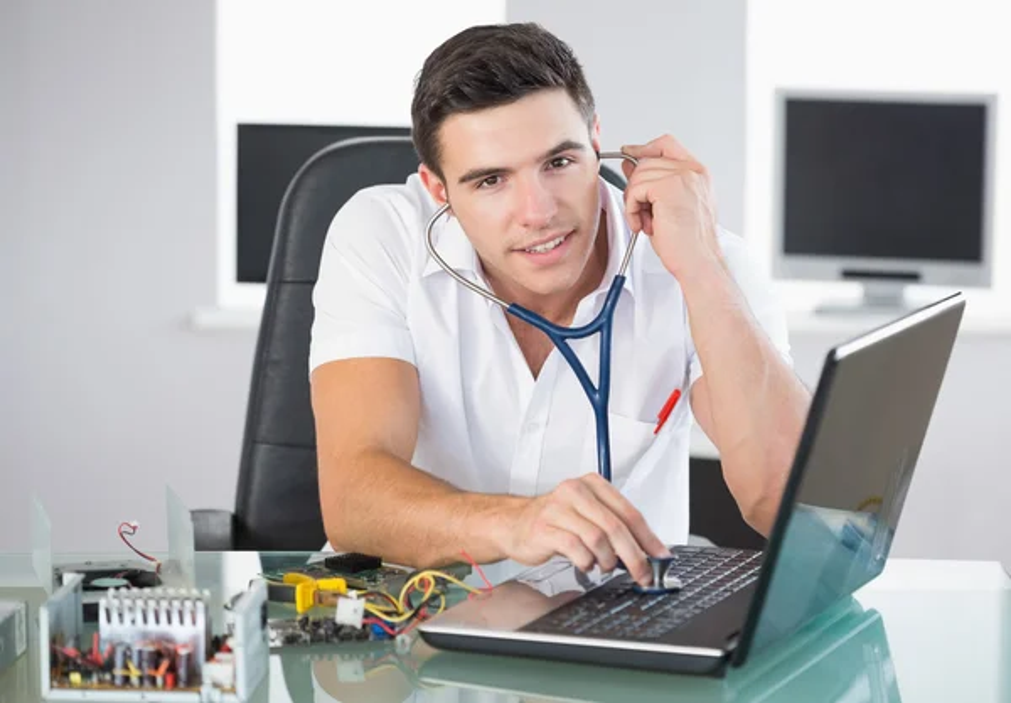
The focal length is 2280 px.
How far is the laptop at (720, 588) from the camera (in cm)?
135.9
